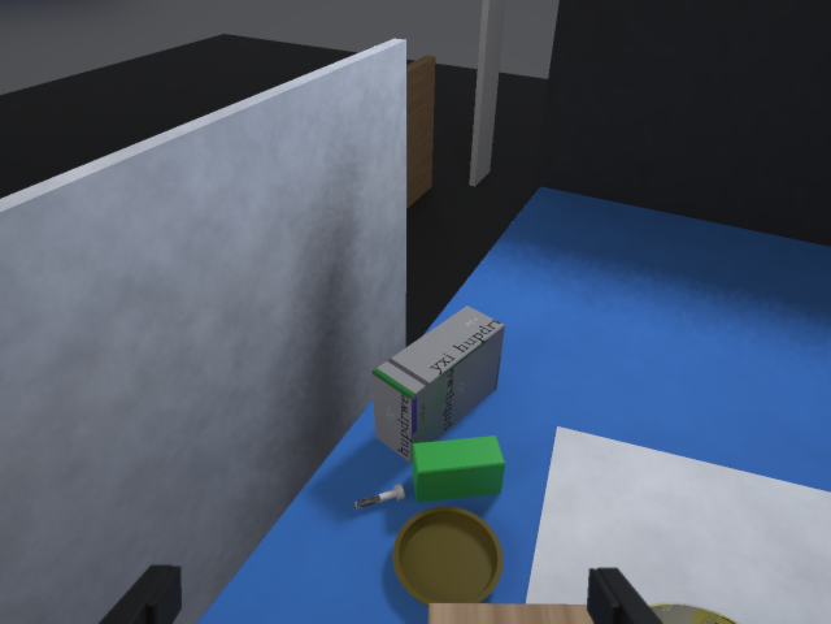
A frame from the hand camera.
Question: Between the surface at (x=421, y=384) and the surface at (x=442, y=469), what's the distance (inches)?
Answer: 2.4

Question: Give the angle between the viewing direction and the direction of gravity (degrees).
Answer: 53

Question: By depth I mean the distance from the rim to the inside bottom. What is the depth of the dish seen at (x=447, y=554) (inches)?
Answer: 0.3

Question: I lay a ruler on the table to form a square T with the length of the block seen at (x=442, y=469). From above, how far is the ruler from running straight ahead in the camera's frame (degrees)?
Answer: 8

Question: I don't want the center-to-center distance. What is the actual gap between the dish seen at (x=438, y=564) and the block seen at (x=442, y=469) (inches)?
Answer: 0.5

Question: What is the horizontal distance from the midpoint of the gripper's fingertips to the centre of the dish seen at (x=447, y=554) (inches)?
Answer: 5.7

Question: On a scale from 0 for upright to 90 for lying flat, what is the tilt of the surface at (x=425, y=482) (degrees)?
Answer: 0

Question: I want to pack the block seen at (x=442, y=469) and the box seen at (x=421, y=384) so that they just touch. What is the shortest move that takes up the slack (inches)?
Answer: 0.4

